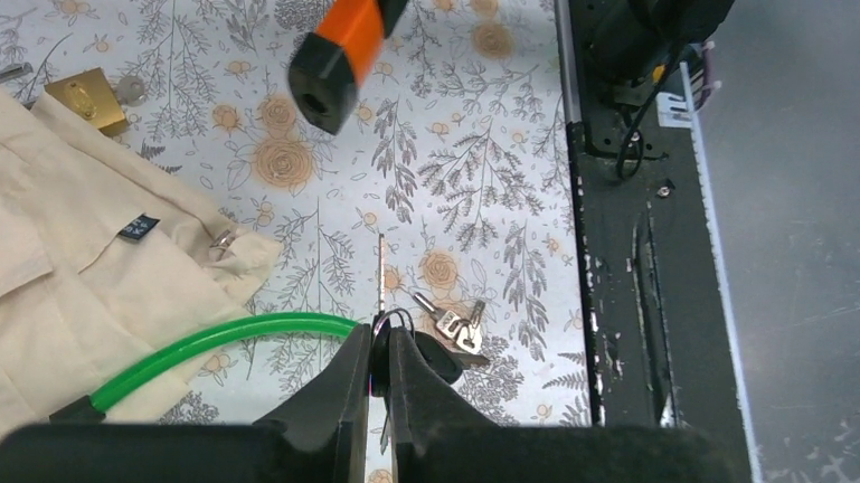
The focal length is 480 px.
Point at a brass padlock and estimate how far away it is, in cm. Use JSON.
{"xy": [84, 92], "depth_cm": 32.9}
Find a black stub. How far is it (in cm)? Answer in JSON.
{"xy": [321, 78], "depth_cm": 17.3}
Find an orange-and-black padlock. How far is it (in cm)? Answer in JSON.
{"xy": [338, 53], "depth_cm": 17.5}
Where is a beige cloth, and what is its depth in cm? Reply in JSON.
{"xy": [52, 301], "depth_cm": 25.7}
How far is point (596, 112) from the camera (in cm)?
41.3
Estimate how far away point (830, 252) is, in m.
0.427
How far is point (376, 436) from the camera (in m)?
0.323
